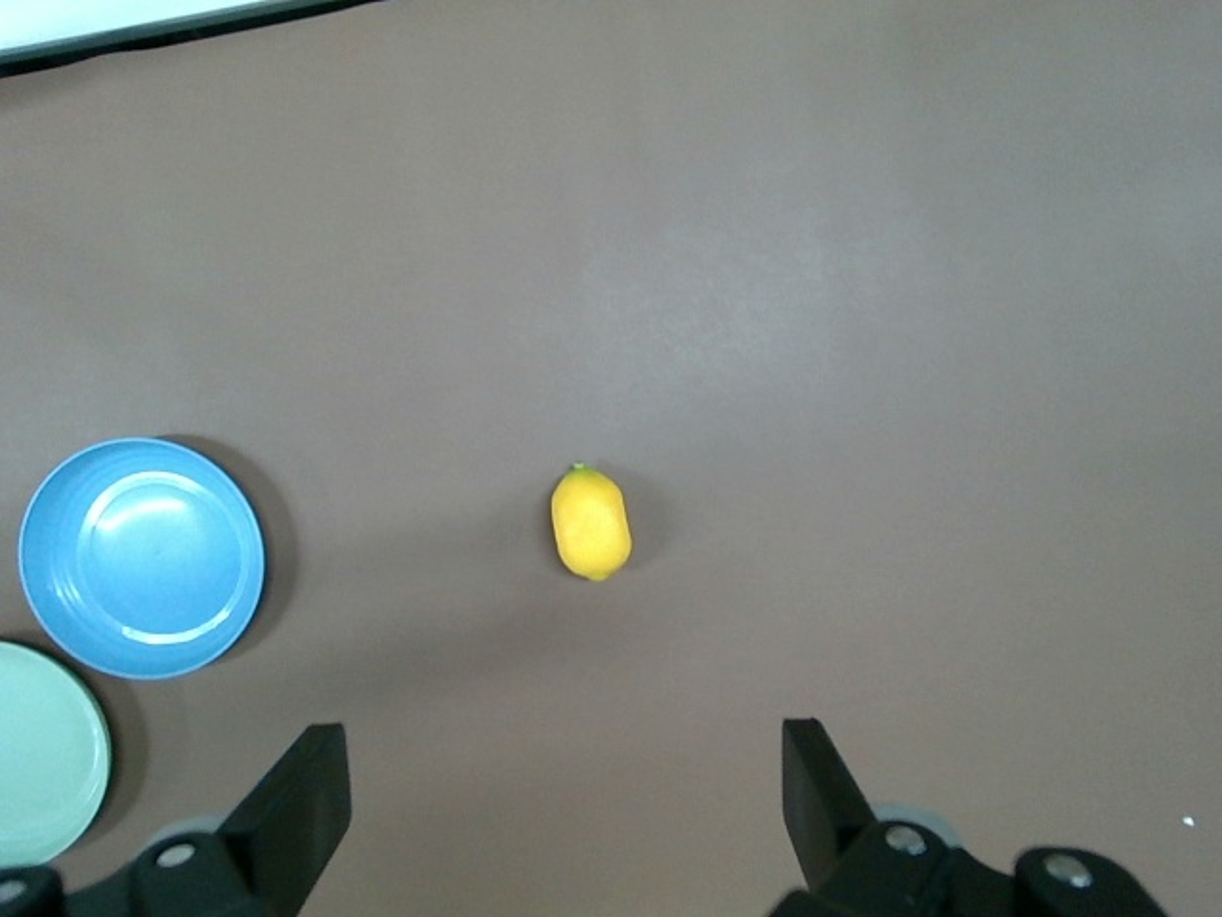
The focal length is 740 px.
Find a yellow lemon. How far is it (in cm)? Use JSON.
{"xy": [590, 524], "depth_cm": 55.6}
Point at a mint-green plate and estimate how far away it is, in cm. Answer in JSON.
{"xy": [41, 755], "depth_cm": 62.0}
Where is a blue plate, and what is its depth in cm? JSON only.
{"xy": [142, 556], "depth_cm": 60.8}
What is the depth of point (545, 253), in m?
0.60
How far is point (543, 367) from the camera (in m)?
0.60
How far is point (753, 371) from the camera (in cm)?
60.3
